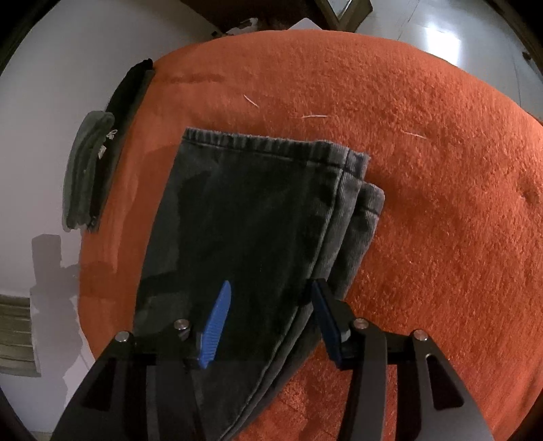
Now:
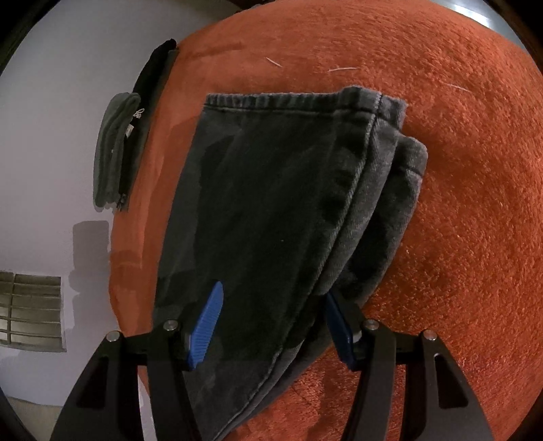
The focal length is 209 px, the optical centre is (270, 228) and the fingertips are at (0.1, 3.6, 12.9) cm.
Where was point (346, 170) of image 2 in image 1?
[318, 216]
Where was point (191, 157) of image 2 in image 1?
[169, 188]
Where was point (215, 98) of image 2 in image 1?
[194, 133]
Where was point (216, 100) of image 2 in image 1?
[195, 135]
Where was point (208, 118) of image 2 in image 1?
[187, 151]
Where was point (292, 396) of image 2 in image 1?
[279, 406]
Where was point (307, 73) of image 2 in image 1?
[283, 117]
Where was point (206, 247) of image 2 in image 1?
[187, 274]
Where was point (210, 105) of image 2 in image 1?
[188, 139]
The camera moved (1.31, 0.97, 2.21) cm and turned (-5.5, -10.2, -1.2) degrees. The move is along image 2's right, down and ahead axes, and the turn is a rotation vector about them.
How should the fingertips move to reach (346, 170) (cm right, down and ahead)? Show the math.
Same point in image 1: (318, 216)
Lens distortion: too large to triangulate
Estimated depth ≈ 9.8 cm
Right of the camera ≈ 3.9 cm
Down from the camera ≈ -3.0 cm
From the fingertips = (right, down, depth) - fingertips = (3.9, -3.0, 9.8) - (0.1, 3.6, 12.9) = (3.8, -6.6, -3.1) cm
Between the fingers? no
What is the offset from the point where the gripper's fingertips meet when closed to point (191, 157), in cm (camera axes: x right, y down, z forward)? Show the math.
Same point in image 1: (169, 188)
Lens distortion: too large to triangulate
Estimated depth ≈ 20.9 cm
Right of the camera ≈ -8.7 cm
Down from the camera ≈ -7.8 cm
From the fingertips = (right, down, depth) - fingertips = (-8.7, -7.8, 20.9) - (0.1, 3.6, 12.9) = (-8.8, -11.4, 8.0) cm
Between the fingers? no
